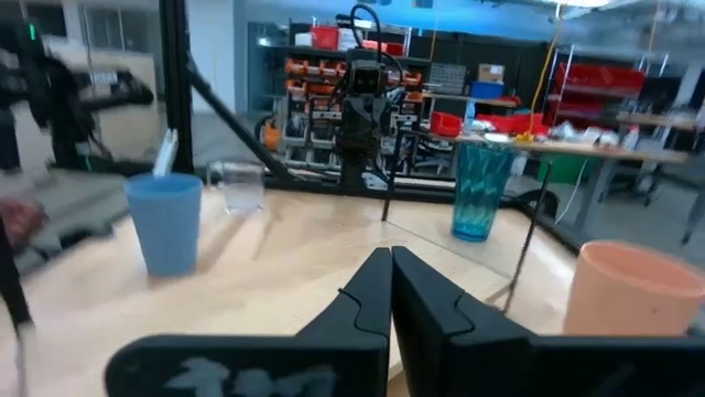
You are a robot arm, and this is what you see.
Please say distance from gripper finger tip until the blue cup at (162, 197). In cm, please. 34.0
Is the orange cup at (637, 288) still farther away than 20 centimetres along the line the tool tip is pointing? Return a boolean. false
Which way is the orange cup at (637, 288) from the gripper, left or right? right
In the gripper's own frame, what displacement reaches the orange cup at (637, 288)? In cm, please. right by 17.7, then down by 8.1, then forward by 10.3
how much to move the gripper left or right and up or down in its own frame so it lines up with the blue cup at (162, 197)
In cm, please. left by 21.3, then down by 7.3
